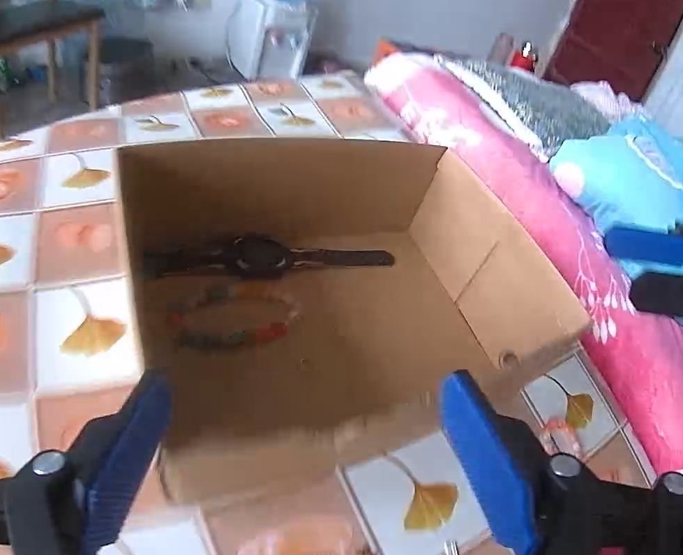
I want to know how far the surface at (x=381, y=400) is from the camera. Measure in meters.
0.318
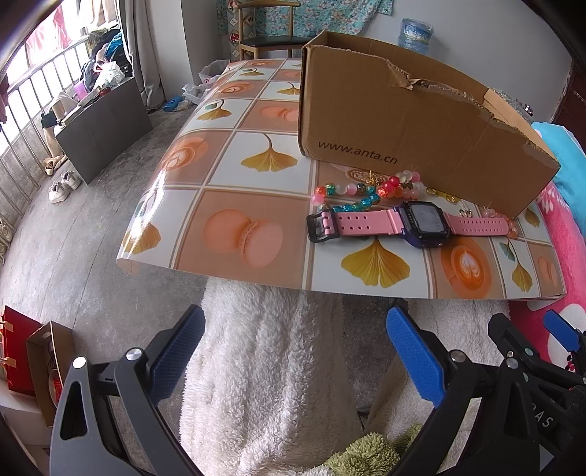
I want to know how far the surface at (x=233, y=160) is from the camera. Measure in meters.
0.206
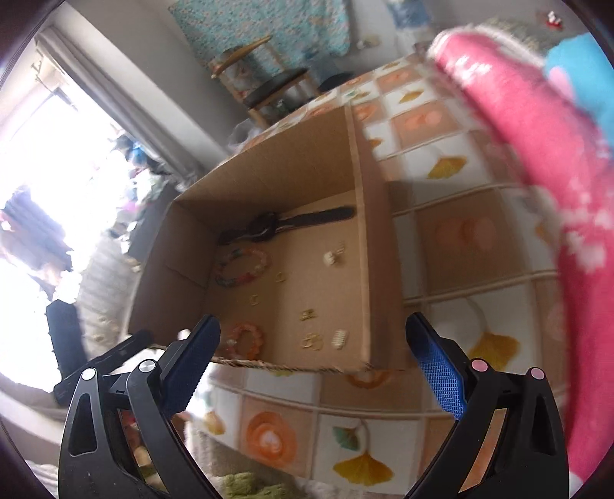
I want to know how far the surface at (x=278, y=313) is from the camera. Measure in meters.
0.249
